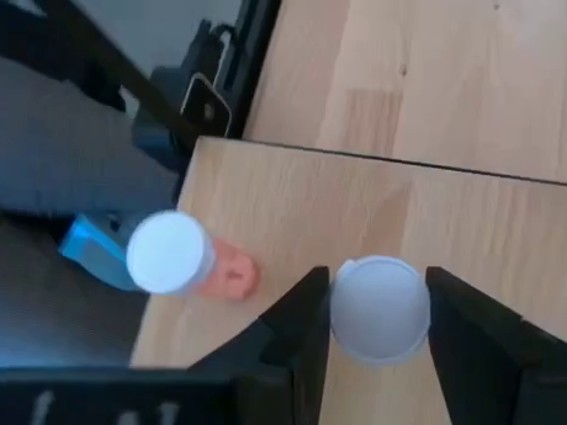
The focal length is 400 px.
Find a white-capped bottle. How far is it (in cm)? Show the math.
Location: (379, 312)
Edge pixels: (379, 256), (379, 364)
Apparent size = 364 - 256 = 108 px
True size ≈ 2.7 cm
Depth = focal length * true size / apparent size = 400 * 2.7 / 108 = 10.0 cm
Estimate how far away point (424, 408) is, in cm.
16.1
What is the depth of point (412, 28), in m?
0.261
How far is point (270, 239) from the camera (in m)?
0.187
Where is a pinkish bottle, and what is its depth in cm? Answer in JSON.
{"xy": [184, 260], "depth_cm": 12.5}
